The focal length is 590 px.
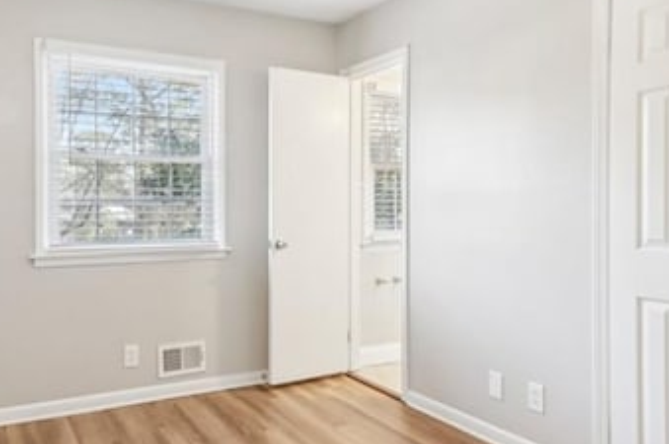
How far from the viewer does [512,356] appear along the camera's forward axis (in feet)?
9.93

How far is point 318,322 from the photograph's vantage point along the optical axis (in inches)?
164

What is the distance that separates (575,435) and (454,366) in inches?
30.7

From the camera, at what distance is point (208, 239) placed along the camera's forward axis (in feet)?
12.8

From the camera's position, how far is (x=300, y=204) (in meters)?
4.08

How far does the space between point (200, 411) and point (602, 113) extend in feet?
8.71

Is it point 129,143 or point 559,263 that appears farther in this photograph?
point 129,143

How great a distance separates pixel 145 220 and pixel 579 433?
2.68 metres

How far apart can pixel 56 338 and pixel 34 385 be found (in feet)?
0.95

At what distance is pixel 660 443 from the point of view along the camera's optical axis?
242 cm

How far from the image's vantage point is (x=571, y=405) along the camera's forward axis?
108 inches

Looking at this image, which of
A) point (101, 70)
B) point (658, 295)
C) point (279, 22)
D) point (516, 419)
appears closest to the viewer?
point (658, 295)

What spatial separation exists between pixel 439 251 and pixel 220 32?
2.04m

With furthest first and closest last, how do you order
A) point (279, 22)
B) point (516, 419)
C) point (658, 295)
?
1. point (279, 22)
2. point (516, 419)
3. point (658, 295)

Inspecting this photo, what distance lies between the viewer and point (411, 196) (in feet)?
12.1

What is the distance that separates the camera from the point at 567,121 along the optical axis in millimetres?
2768

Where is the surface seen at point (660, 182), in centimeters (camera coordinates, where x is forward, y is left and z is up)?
(244, -127, 15)

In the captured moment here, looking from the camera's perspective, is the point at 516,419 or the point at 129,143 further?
the point at 129,143

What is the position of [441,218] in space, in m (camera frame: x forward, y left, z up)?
(3.48, -0.60, 0.02)

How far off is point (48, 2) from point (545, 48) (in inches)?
107

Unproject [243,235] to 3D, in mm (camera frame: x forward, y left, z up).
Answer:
(4009, 638, -97)

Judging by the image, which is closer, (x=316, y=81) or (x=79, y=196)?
(x=79, y=196)

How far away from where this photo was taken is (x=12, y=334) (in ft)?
10.5
